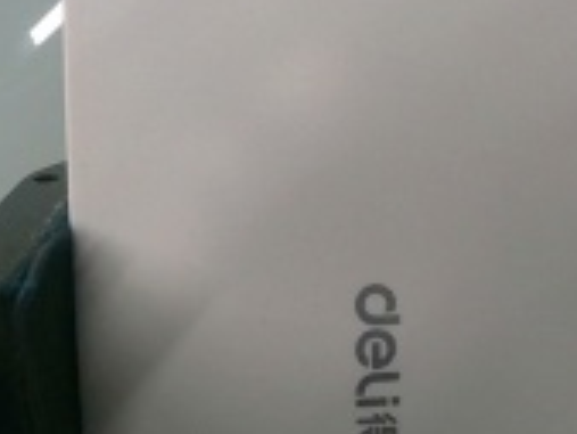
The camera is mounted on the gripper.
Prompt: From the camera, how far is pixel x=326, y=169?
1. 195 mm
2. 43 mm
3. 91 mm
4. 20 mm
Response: 3

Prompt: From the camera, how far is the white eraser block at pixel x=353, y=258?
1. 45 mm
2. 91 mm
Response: 2

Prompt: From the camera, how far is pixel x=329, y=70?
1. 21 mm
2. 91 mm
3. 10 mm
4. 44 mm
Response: 2

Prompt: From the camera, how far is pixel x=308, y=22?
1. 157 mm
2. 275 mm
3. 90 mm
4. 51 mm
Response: 3

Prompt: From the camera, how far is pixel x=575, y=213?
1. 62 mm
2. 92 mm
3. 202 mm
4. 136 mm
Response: 2

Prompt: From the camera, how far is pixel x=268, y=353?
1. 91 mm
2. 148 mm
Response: 1

